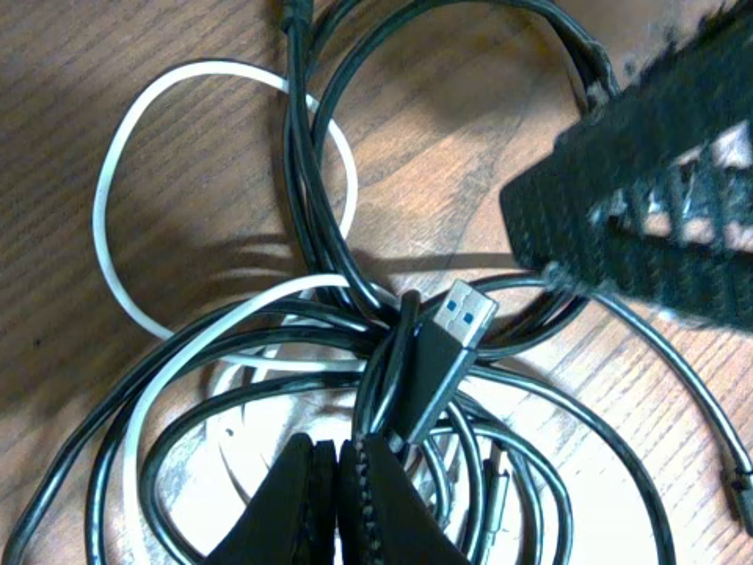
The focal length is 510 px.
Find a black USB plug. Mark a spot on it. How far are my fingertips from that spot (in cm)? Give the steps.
Where the fingertips would meet: at (332, 463), depth ≈ 9.5 cm
Black USB plug: at (451, 335), depth ≈ 12.5 cm
Ahead = object depth − fingertip depth = 12.5 − 9.5 = 3.0 cm
Right of the fingertips ≈ 2.9 cm
Down from the fingertips ≈ -2.1 cm
Straight-line distance = √(ahead² + right² + down²) = √(3.0² + 2.9² + (-2.1)²) = 4.7 cm
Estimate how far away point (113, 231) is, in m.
0.14
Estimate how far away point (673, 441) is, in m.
0.18
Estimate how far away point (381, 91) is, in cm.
15.5
